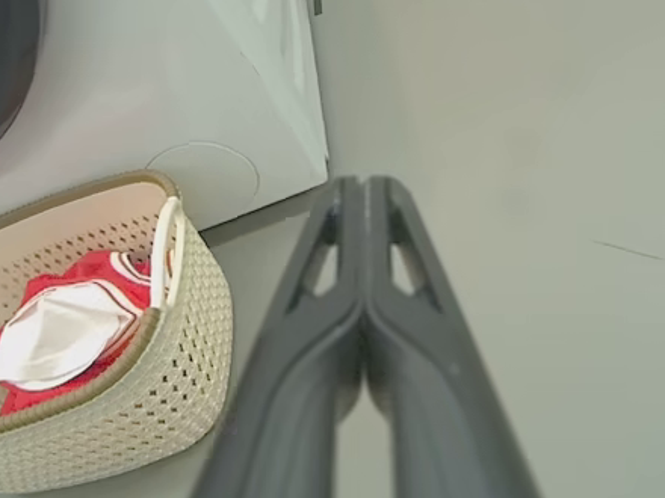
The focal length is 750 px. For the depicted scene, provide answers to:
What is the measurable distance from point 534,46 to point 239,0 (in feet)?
1.059

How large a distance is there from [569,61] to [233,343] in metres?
0.431

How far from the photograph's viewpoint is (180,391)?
1.882 feet

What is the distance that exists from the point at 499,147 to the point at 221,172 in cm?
26.3

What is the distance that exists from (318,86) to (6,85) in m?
0.382

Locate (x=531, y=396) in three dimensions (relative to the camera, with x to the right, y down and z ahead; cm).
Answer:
(14.3, 10.4, 54.5)

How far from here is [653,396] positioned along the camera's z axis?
511 mm

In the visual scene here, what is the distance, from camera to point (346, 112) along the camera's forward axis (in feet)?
2.693

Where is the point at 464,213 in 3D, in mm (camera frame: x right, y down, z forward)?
(120, -34, 670)

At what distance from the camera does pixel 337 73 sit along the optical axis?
87.6 centimetres

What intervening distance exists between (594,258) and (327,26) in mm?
505

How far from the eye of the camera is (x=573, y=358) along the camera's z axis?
54.9 centimetres

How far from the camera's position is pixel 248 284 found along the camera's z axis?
28.21 inches

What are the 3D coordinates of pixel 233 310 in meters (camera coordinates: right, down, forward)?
(-0.090, 0.054, 0.693)

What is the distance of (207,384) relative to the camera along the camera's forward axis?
0.601m

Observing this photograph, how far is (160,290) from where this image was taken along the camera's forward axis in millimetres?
534

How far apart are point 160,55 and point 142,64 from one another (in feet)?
0.056

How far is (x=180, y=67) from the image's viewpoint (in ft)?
1.956
